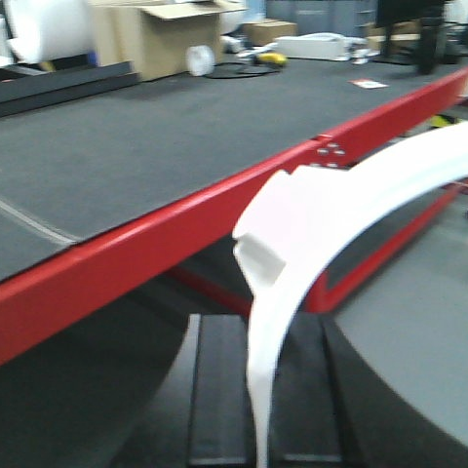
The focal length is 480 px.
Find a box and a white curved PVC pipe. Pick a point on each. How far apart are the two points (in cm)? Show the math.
Box: pixel (149, 34), depth ≈ 162.9 cm
White curved PVC pipe: pixel (308, 212), depth ≈ 10.7 cm
Gap in the image plane ≈ 72.2 cm
Depth gap = 162.9 − 10.7 = 152.2 cm
Straight-line distance = √(gap in the image plane² + depth gap²) = √(72.2² + 152.2²) = 168.5 cm
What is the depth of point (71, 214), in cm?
85.7
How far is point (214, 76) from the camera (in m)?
1.710
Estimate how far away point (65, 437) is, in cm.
139.4
